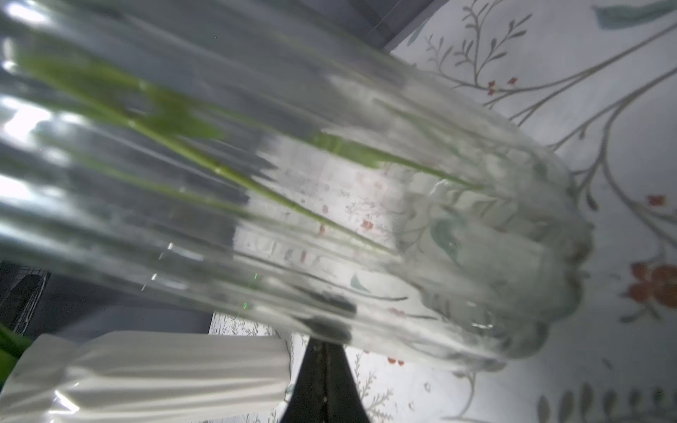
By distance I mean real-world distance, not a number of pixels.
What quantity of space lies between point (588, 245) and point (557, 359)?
39 mm

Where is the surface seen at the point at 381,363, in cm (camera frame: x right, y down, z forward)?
(3.2, 8.8, 14.2)

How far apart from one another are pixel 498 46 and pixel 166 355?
290 mm

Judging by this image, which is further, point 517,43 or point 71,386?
point 71,386

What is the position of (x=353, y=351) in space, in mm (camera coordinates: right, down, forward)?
(17, 93, 163)

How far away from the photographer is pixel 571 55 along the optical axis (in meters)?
0.104

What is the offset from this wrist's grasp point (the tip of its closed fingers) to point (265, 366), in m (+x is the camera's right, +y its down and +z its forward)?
(-0.056, 0.081, 0.115)

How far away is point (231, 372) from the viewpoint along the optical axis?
0.635 ft

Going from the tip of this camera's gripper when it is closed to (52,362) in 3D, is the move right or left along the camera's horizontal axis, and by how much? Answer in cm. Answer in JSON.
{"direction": "left", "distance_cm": 17.5}

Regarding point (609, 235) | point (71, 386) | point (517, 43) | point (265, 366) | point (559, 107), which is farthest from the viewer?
point (265, 366)

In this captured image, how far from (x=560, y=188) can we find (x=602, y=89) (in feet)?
0.130

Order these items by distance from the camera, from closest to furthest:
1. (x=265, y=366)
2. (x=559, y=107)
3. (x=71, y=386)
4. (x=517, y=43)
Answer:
(x=559, y=107)
(x=517, y=43)
(x=71, y=386)
(x=265, y=366)

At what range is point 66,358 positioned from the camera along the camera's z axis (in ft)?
0.503

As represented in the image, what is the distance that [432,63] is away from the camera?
0.173 m

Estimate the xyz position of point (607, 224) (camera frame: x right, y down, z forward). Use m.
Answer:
(0.097, 0.006, 0.082)

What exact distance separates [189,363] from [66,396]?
65mm

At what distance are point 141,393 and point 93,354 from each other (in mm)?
40

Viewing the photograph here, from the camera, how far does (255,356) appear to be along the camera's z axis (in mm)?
209

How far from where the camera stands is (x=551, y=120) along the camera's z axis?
0.341 feet

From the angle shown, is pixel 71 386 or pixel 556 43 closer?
pixel 556 43

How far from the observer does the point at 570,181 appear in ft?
0.304

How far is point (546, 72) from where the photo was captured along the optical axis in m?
0.110

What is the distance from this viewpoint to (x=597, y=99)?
0.305ft

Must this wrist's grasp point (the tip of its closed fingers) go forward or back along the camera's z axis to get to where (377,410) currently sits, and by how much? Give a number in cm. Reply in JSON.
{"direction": "forward", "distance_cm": 4.2}

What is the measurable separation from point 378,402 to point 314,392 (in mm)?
100

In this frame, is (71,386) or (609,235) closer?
(609,235)

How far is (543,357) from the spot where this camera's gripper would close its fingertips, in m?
0.079
